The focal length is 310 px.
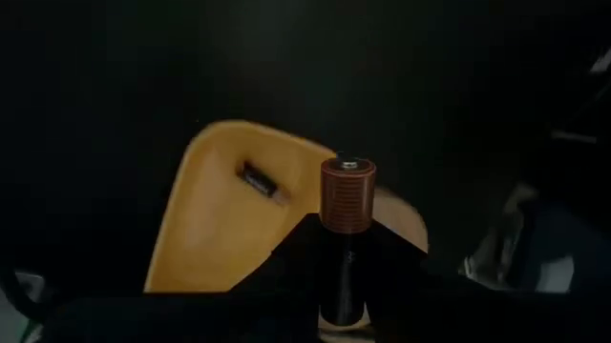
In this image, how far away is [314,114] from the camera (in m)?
0.247

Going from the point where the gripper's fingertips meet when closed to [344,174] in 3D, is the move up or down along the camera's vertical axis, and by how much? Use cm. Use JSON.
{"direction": "up", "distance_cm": 1.9}

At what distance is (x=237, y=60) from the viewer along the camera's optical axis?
0.702ft

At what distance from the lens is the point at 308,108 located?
0.244 metres

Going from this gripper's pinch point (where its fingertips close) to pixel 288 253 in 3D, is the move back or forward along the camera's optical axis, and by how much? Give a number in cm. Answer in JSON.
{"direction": "back", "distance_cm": 3.5}

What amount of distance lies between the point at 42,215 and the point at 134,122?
8.6cm

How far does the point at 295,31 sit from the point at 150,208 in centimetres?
16.6

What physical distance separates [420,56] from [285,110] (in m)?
0.128

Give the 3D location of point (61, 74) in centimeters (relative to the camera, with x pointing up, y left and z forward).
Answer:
(5.9, 14.7, 18.2)

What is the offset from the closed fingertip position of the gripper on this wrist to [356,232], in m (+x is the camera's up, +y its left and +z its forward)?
(0.003, -0.003, -0.024)

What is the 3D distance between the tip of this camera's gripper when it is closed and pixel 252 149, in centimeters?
11.8

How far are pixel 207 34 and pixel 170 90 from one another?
45mm

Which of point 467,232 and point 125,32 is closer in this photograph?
point 125,32

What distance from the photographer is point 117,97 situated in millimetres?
197

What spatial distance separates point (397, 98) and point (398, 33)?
52mm

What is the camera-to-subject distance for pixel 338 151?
10.47 inches

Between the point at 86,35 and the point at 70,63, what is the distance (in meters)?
0.019

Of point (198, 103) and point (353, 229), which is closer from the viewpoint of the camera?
point (353, 229)

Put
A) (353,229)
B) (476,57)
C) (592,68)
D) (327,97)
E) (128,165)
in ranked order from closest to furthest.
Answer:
(353,229), (128,165), (327,97), (476,57), (592,68)

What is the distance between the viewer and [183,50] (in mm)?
201

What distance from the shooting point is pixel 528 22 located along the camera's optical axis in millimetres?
295

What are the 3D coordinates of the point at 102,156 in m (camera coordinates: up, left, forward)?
(0.012, 0.136, 0.204)

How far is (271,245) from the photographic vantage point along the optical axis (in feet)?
0.844

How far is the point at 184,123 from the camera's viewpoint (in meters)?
0.215

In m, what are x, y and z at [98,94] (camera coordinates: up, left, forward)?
(0.050, 0.131, 0.192)

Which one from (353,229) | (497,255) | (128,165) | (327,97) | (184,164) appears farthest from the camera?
(497,255)

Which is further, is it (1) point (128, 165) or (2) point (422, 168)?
(2) point (422, 168)
